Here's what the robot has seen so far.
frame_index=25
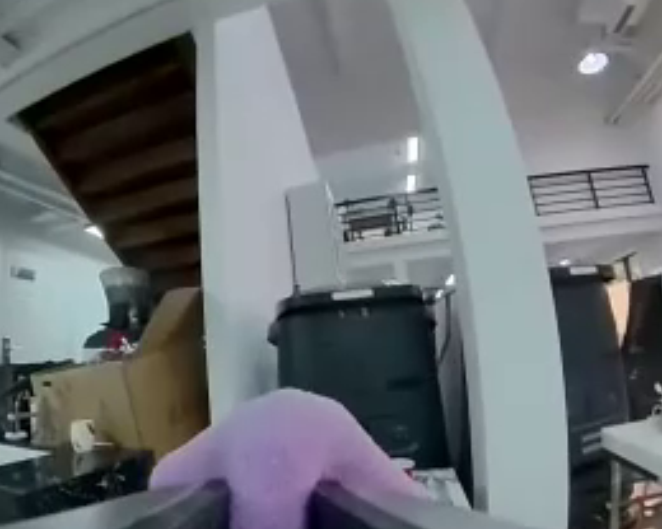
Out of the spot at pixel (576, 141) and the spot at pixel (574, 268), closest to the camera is the spot at pixel (574, 268).
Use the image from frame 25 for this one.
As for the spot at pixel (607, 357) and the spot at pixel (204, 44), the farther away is the spot at pixel (204, 44).
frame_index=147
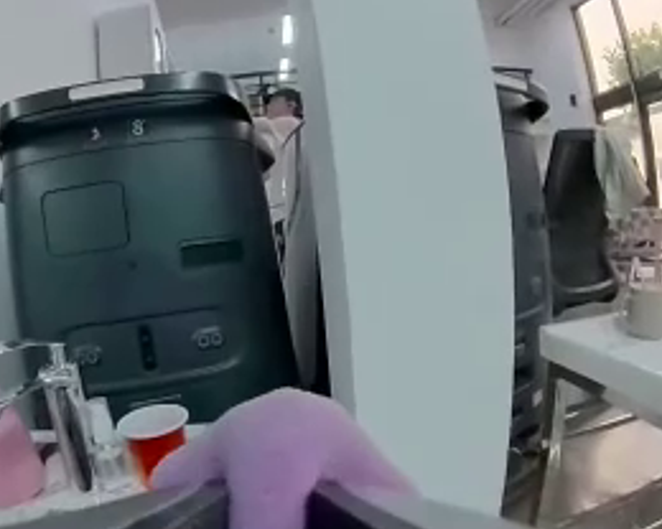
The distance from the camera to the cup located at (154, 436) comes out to 0.32 m.
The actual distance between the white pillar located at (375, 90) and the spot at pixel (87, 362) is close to 0.64 m.
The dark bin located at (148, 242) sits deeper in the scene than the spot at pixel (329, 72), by 0.23 m.
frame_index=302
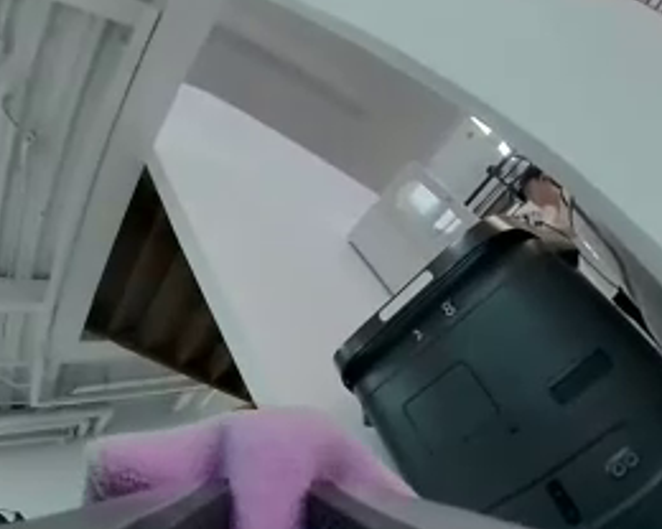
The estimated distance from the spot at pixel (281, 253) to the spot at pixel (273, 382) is 0.66 m.
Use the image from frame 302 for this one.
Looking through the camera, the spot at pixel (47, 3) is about 1.11 m away.
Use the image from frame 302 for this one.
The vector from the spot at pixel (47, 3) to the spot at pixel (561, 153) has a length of 1.76 m.
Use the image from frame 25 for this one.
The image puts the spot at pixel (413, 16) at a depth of 1.14 m.
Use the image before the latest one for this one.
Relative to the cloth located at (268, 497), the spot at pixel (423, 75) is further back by 0.32 m.
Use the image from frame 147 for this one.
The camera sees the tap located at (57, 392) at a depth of 0.30 m.
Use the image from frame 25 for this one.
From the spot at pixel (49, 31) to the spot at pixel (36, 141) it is 0.78 m.
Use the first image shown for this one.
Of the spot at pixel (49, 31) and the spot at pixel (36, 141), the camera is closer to the spot at pixel (49, 31).
